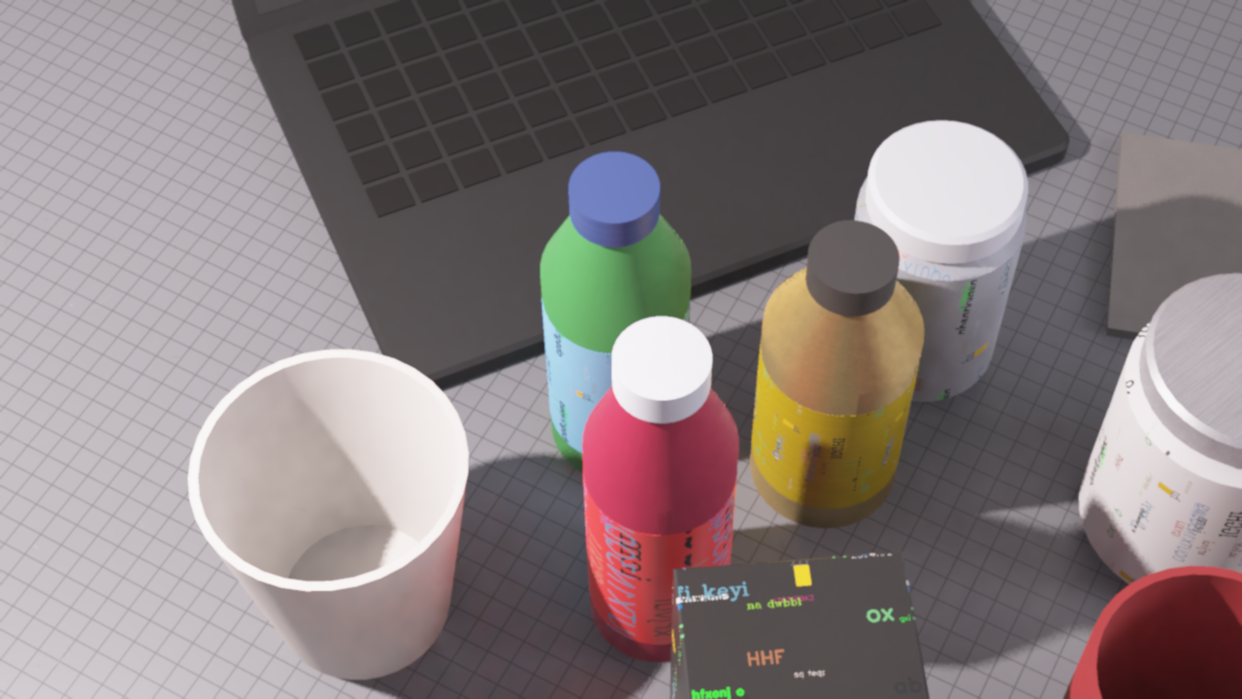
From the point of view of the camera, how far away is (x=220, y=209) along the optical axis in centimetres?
82.2

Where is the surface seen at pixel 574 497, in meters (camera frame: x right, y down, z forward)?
(-0.018, 0.056, 0.743)

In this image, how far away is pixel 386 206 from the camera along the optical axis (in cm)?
80.6

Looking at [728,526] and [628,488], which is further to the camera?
[728,526]

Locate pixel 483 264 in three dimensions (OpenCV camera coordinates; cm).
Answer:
(-5.6, -3.4, 79.0)

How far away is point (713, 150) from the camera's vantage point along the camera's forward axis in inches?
32.37

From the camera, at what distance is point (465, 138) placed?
2.710 feet

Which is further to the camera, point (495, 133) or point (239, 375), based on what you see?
point (495, 133)

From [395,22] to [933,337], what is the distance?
0.29 m

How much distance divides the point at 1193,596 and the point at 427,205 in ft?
1.15

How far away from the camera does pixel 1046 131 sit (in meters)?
0.83

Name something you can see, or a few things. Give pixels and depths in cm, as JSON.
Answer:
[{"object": "jar", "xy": [950, 241], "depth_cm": 67.9}, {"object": "bottle", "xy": [655, 482], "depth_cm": 60.6}]

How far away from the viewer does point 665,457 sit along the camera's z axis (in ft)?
1.97

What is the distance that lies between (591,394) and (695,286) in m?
0.11

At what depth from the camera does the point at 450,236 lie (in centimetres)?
79.8

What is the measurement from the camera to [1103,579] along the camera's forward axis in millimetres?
722

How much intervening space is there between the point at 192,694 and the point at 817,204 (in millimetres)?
316

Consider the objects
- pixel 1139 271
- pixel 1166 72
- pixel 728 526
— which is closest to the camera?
pixel 728 526
